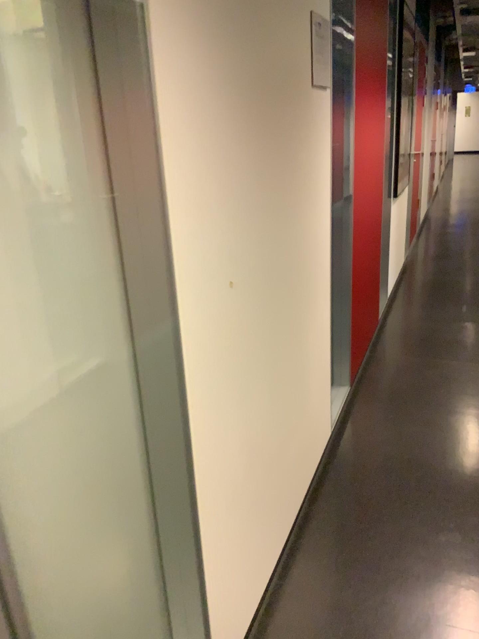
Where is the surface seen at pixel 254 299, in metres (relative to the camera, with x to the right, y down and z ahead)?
(0.04, -0.03, 1.38)

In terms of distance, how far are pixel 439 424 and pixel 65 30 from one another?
91.7 inches

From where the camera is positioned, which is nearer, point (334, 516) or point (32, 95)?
point (32, 95)

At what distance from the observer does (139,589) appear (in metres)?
1.14

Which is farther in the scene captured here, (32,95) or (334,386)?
(334,386)

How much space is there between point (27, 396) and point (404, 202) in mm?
4611

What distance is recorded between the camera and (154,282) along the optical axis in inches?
37.8

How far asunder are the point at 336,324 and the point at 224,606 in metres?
1.34

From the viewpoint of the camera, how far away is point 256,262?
138 cm

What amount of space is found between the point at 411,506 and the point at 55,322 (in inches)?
65.6

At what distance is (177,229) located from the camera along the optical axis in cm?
95

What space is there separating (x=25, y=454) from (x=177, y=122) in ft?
1.95

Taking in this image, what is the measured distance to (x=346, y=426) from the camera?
2.58 meters

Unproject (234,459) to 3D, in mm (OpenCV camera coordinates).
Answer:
(-10, 360, 1310)

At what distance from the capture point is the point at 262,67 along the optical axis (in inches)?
51.5

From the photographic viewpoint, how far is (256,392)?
1438 mm

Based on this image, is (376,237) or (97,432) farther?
(376,237)

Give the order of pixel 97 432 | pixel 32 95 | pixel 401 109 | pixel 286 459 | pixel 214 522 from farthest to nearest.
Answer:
pixel 401 109, pixel 286 459, pixel 214 522, pixel 97 432, pixel 32 95

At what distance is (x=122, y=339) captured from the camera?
3.27 ft

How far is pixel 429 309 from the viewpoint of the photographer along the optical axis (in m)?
4.12

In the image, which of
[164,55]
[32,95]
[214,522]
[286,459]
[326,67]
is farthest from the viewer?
[326,67]

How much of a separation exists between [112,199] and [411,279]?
4.34m

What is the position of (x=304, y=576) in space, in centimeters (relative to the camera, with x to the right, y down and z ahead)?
(21, 86, 173)
